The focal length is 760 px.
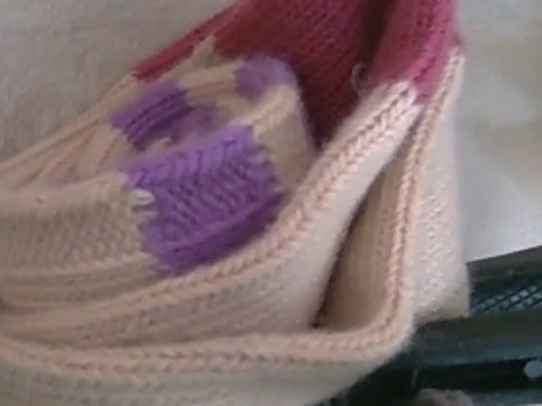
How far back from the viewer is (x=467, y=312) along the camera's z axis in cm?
10.9

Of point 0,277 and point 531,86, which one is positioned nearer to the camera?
point 0,277

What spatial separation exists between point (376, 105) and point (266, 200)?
16 mm

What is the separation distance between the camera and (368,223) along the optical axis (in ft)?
0.275

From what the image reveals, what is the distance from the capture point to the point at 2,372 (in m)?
0.072

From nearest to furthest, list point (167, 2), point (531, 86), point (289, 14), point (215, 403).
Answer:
point (215, 403) < point (289, 14) < point (167, 2) < point (531, 86)

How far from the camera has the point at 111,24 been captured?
106 mm

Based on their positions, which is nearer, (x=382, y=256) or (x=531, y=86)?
(x=382, y=256)

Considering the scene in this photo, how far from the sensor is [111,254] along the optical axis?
2.82 inches

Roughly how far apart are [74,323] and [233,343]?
0.015 metres

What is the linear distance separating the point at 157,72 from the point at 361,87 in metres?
0.031

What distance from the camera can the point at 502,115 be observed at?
0.646ft

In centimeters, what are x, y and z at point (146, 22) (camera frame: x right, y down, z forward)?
(-1.9, -2.7, 11.1)

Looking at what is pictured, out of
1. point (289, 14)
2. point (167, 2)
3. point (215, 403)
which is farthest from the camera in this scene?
point (167, 2)

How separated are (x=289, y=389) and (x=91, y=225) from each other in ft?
0.083

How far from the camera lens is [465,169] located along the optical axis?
0.614ft

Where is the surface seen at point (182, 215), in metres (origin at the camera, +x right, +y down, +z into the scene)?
(-0.009, 0.001, 0.073)

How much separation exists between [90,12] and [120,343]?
0.053m

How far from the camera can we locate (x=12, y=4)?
94mm

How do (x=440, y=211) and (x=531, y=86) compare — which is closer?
(x=440, y=211)

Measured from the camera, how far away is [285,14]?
93mm

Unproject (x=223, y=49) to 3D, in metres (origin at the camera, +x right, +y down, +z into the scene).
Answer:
(-0.006, -0.021, 0.101)

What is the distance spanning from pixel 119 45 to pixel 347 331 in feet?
0.180
